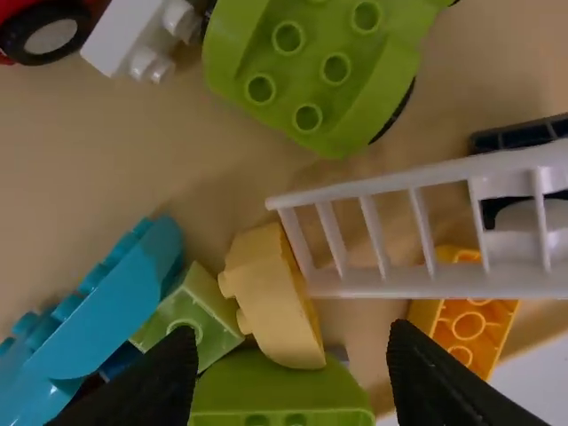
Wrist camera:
which is deeper the point at x=508, y=232 or the point at x=477, y=330
point at x=477, y=330
Distance from the point at x=547, y=80 to the point at x=508, y=232? Report lengths in cm.
7.2
Does the camera see the point at x=374, y=132 from a shorter distance than the point at x=333, y=377? Reply YES or NO.
YES.
At what distance from the camera does the point at x=547, y=80 appear? Report lengths in cm.
13.3
